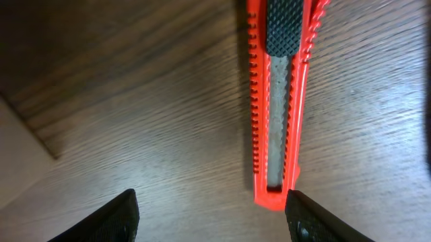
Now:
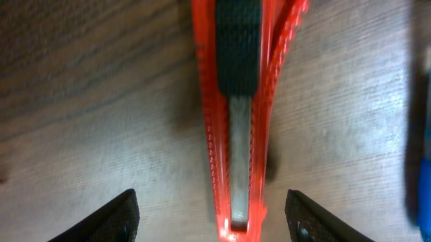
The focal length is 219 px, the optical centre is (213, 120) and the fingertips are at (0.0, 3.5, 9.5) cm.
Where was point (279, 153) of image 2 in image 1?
[312, 113]
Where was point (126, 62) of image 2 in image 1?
[183, 36]
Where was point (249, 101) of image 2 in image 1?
[290, 60]
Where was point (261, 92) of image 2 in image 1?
[301, 51]
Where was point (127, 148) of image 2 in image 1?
[173, 118]
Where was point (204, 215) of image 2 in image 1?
[240, 182]
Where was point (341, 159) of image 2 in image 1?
[366, 116]
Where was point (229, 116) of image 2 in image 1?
[272, 76]
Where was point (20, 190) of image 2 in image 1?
[70, 166]
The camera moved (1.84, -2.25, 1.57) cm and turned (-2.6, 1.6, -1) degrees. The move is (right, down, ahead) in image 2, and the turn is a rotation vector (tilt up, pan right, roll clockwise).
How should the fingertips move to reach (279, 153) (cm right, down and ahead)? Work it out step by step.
In image 1: (312, 113)
Lens distortion: small
Corrected for the turn = (312, 113) rotated by (2.6, -1.6, 1) degrees = (305, 105)
Shift in y = 105 − 153 = -48 px
Pixels from centre = 105 − 120 = -15 px
Depth = (focal length × move down − pixels from centre × move ahead) / shift = (219 × (-2.25) − (-15) × 1.57) / (-48) = (-492.75 − (-23.55)) / (-48) = -469.2 / (-48) = 9.8 cm
Right of the camera = (x − centre x) × depth / focal length = (279 − 213) × 9.8 / 219 = 3.0 cm
Down from the camera = (y − centre y) × depth / focal length = (153 − 120) × 9.8 / 219 = 1.5 cm
Offset = (right, down, depth) − fingertips = (3.0, 1.5, 9.8) − (0.0, 3.5, 9.5) = (3.0, -2.0, 0.3) cm
Between the fingers? maybe
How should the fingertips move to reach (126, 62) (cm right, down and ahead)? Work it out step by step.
In image 1: (183, 36)
Lens distortion: small
Corrected for the turn = (183, 36) rotated by (2.6, -1.6, 1) degrees = (178, 23)
Shift in x = 178 − 126 = 52 px
Pixels from centre = 178 − 213 = -35 px
Depth = (focal length × move right − pixels from centre × move ahead) / shift = (219 × 1.84 − (-35) × 1.57) / 52 = (402.96 − (-54.95)) / 52 = 457.91 / 52 = 8.8 cm
Right of the camera = (x − centre x) × depth / focal length = (126 − 213) × 8.8 / 219 = -3.5 cm
Down from the camera = (y − centre y) × depth / focal length = (62 − 120) × 8.8 / 219 = -2.3 cm
Offset = (right, down, depth) − fingertips = (-3.5, -2.3, 8.8) − (0.0, 3.5, 9.5) = (-3.5, -5.8, -0.7) cm
Between the fingers? no
